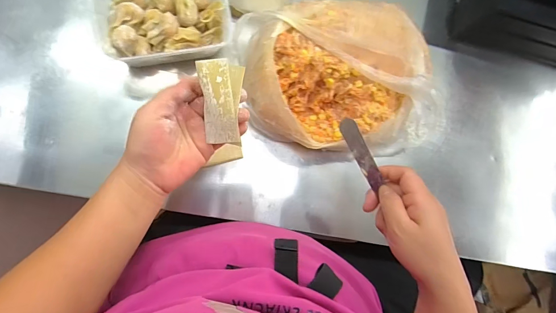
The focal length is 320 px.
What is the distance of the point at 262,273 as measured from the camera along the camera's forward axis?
266 mm

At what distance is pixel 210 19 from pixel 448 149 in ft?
1.280

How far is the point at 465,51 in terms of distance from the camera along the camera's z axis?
1.718 feet

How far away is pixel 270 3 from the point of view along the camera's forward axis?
58.4 cm

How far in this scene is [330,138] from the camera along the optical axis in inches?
16.57

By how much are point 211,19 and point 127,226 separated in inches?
10.91

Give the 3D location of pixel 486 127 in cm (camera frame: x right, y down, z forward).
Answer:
(31.8, -4.4, 50.5)

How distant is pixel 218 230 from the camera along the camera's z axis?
372 mm

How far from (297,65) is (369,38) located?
0.310ft

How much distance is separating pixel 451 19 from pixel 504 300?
3.252 ft

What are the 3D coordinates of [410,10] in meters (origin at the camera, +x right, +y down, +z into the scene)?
(0.276, -0.305, 0.691)

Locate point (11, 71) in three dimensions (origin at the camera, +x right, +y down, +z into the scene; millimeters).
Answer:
(-709, -224, 825)

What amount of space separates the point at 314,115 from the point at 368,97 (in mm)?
74

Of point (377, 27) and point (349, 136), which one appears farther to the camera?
point (377, 27)

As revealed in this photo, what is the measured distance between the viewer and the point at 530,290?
3.502 feet

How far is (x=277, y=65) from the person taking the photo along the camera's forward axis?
40.3cm

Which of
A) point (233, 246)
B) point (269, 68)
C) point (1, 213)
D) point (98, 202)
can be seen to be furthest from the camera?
point (1, 213)

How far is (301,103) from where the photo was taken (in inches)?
16.93

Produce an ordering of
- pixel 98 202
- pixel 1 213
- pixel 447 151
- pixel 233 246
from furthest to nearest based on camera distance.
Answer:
1. pixel 1 213
2. pixel 447 151
3. pixel 233 246
4. pixel 98 202

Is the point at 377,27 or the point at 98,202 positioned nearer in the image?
the point at 98,202

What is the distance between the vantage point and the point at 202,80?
0.968 feet

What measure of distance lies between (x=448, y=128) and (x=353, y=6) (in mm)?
240
